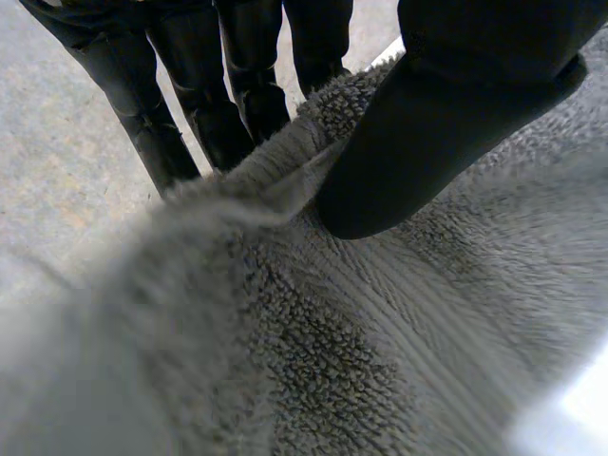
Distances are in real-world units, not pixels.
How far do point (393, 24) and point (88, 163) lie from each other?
26.14 inches

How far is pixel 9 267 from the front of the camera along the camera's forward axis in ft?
1.79

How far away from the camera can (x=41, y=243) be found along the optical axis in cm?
55.9

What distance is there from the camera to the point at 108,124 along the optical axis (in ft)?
1.89

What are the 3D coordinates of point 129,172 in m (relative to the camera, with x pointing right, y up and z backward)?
(-0.283, 0.095, -0.601)

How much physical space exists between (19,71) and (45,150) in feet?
0.36

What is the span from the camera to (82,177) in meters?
0.57

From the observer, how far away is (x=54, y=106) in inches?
21.29

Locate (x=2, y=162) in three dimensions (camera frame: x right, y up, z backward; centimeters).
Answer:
(-42.8, 9.7, -52.3)

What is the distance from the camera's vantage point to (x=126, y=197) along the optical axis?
1.984 feet

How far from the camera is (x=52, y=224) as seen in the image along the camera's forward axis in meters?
0.56

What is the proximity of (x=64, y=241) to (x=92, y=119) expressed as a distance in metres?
0.19

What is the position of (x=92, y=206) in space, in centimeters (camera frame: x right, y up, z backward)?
(-33.4, 3.9, -58.4)

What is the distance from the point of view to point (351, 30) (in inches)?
29.51

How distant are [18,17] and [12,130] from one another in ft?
0.50

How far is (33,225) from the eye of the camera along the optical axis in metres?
0.55
